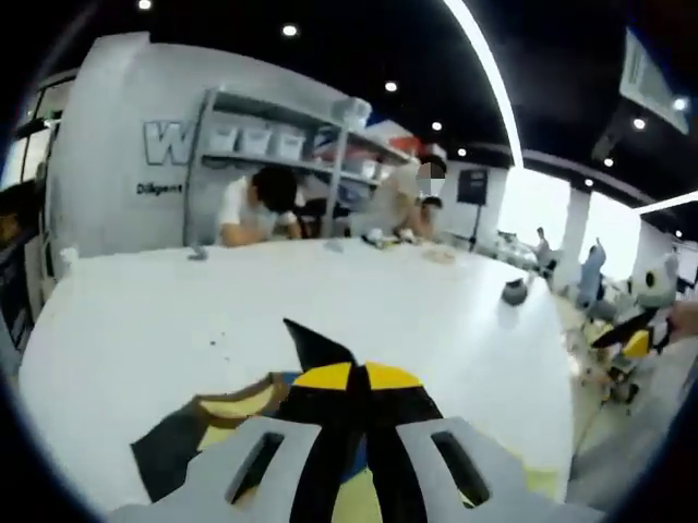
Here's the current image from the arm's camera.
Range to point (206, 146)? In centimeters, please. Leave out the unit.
148.7
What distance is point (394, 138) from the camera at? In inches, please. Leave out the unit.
161.3
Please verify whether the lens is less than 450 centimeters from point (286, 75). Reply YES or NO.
YES
